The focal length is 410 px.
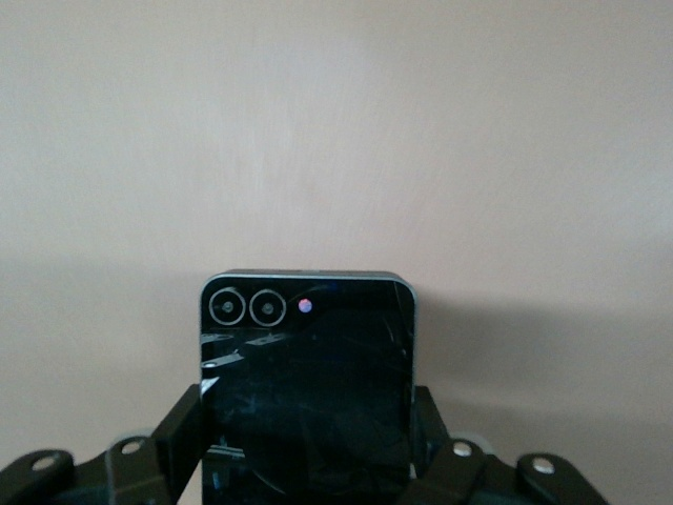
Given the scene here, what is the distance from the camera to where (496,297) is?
0.173 meters

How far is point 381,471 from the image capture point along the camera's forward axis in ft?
0.448

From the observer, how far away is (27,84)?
0.187 metres

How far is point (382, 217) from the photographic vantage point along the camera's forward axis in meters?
0.176

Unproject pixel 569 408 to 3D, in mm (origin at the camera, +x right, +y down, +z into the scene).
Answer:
(98, 66, 172)

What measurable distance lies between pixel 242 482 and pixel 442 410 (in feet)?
0.286

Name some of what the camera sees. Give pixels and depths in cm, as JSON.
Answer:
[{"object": "small squarish black phone", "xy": [305, 368], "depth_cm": 13.8}]

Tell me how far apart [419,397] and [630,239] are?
0.371 feet

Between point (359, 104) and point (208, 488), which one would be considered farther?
point (359, 104)

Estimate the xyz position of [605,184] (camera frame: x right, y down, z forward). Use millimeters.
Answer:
(111, -29, 169)

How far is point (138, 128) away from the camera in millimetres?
183

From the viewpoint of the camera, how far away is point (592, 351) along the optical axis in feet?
0.560

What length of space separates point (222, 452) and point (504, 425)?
0.117m

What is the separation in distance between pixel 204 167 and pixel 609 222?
0.176 metres

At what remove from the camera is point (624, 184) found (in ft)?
0.552

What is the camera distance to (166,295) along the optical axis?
0.184m

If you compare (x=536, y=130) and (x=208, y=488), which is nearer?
(x=208, y=488)
